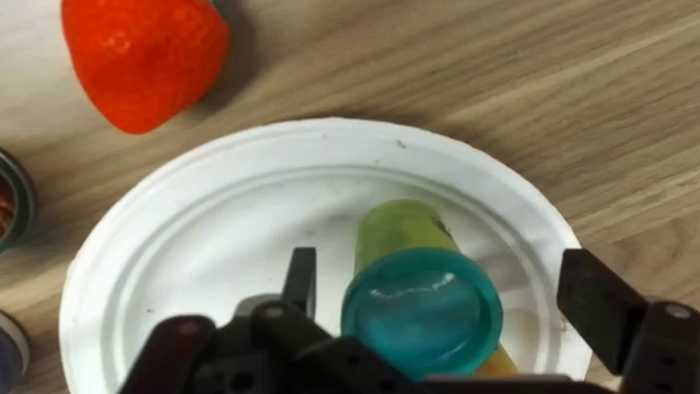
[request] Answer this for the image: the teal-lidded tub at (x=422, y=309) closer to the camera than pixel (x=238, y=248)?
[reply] yep
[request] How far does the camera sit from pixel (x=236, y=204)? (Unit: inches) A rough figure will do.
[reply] Estimated at 7 inches.
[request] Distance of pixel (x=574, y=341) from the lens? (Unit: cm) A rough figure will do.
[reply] 20 centimetres.
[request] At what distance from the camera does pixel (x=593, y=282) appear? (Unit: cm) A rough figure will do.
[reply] 14 centimetres from the camera.
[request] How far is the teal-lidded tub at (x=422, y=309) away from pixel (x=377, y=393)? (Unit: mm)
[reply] Estimated: 72 millimetres.
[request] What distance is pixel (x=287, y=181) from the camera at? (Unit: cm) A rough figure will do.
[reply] 18 centimetres, roughly.
